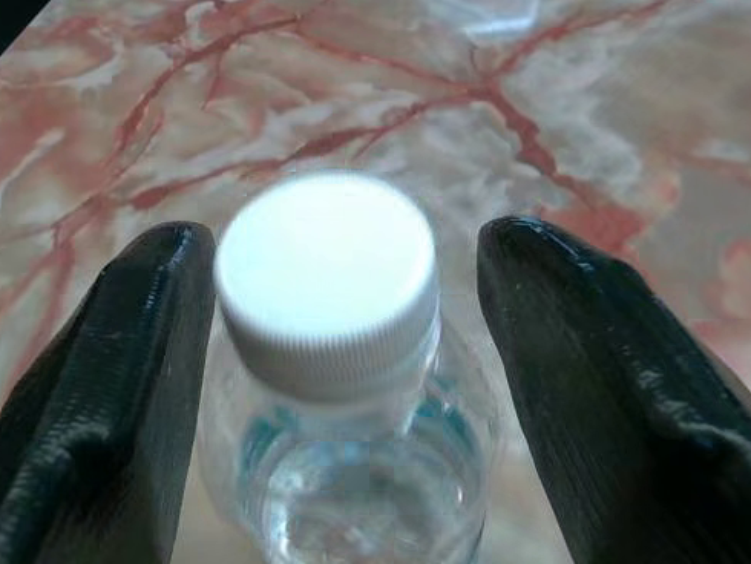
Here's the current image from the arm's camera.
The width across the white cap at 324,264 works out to 3 centimetres.
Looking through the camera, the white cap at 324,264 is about 8 centimetres away.
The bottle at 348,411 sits 8 centimetres from the camera.
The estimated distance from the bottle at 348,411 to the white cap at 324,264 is 2 centimetres.
